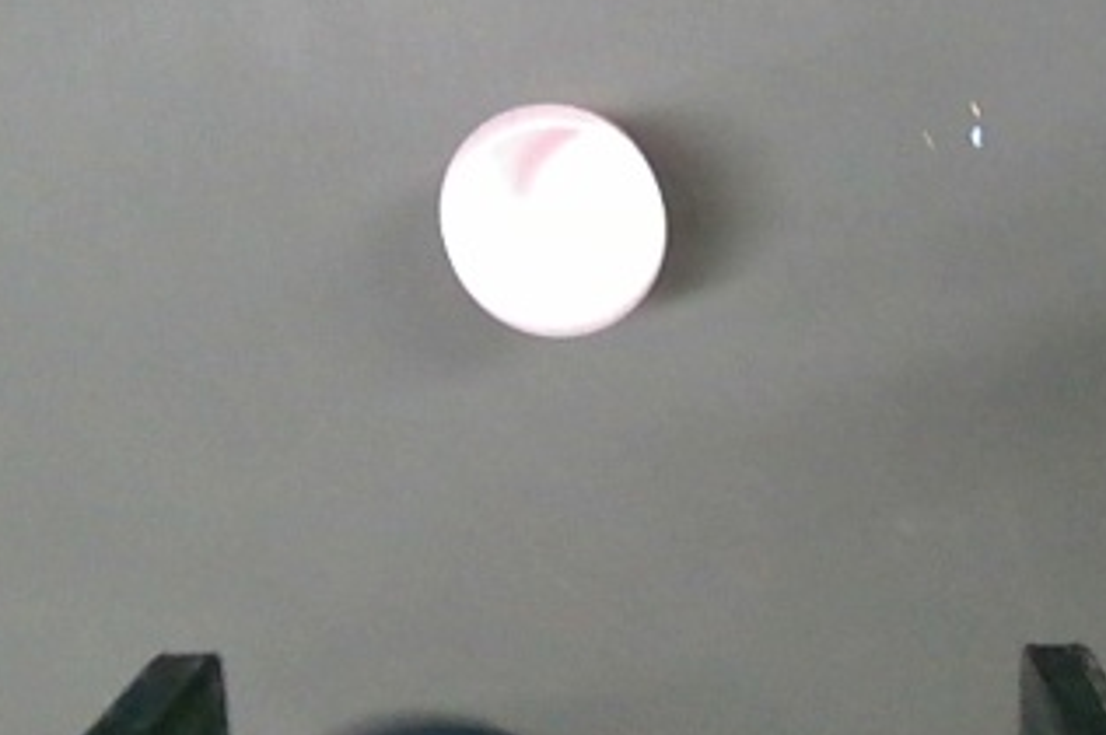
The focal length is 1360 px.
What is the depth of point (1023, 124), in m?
0.54
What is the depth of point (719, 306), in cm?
55.5
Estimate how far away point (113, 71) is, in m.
0.54
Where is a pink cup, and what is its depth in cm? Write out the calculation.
Location: (558, 222)
Endpoints: (553, 106), (553, 337)
Size in the image = 337 - 106 = 231 px
Actual size: about 8.5 cm
Depth = focal length * actual size / size in the image = 1360 * 8.5 / 231 = 50.0 cm
